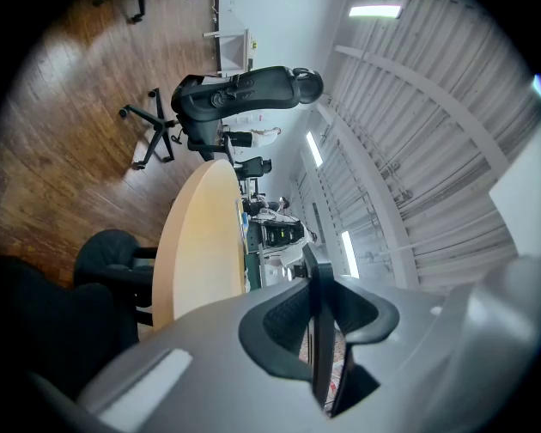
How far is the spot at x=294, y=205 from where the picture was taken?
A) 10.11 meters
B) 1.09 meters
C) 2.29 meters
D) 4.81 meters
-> D
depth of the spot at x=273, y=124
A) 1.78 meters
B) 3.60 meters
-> B
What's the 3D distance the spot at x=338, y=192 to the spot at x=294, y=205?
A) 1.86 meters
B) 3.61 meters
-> A
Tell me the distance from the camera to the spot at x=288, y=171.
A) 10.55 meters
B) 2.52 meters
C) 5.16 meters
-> C
